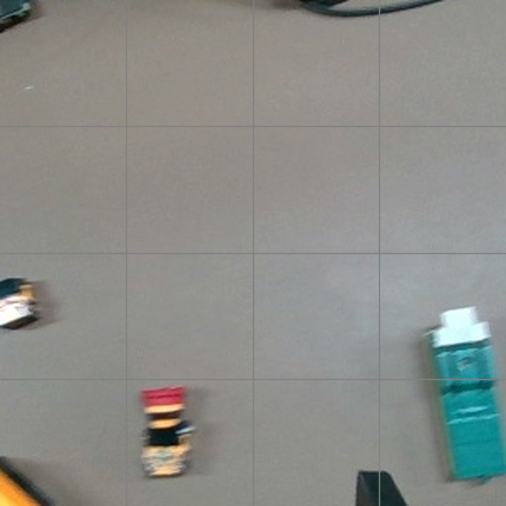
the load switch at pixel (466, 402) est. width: 1.8 inches
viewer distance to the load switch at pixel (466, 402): 20.5 inches
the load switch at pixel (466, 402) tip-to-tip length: 5.4 inches
